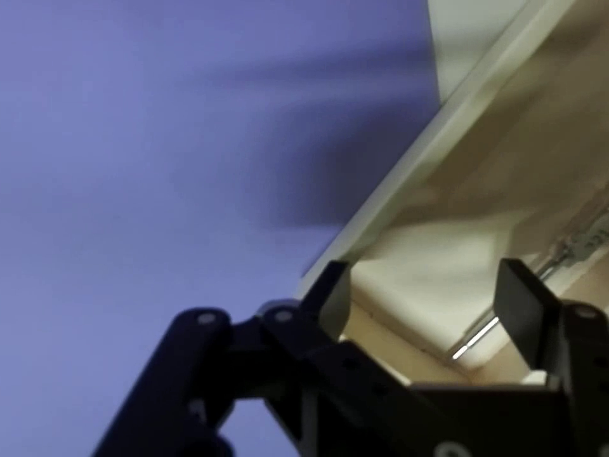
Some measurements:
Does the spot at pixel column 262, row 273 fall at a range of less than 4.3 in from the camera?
no
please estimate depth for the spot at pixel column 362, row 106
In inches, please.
approximately 6.5 in
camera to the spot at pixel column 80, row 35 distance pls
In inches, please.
approximately 6.6 in
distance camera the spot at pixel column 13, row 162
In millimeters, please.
approximately 191 mm
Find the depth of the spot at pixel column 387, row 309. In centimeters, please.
approximately 19.1 cm
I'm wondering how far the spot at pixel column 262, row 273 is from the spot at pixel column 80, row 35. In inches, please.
approximately 4.3 in
